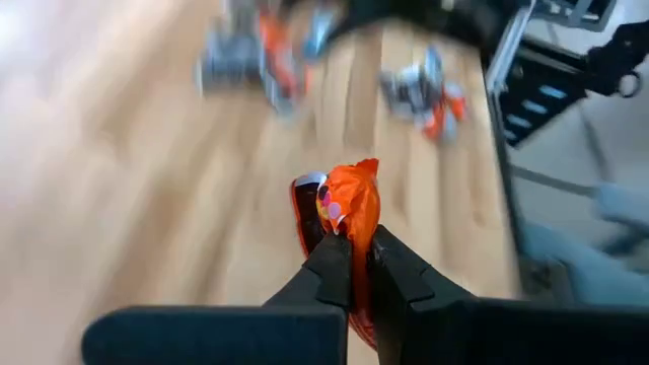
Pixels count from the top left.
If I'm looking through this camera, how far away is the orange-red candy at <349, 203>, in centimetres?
About 9.9 cm
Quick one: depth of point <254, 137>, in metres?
About 0.377 m
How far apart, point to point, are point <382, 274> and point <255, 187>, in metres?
About 0.286 m
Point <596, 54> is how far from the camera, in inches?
About 23.9 in
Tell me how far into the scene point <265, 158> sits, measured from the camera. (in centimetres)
About 36.7 cm
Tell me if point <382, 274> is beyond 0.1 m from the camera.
No
